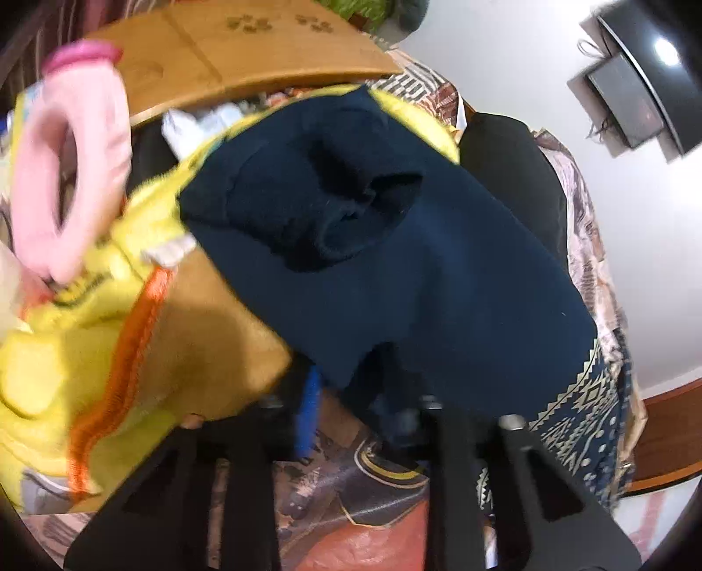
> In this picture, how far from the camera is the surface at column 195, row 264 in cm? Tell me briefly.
The camera is 9.0 cm from the surface at column 195, row 264.
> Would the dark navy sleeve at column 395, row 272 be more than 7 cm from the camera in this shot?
yes
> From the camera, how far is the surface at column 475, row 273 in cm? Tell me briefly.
The camera is 11.0 cm from the surface at column 475, row 273.
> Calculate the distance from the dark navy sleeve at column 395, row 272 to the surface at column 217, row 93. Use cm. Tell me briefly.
approx 26.6 cm
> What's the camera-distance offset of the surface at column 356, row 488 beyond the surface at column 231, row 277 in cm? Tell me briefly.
by 2.5 cm
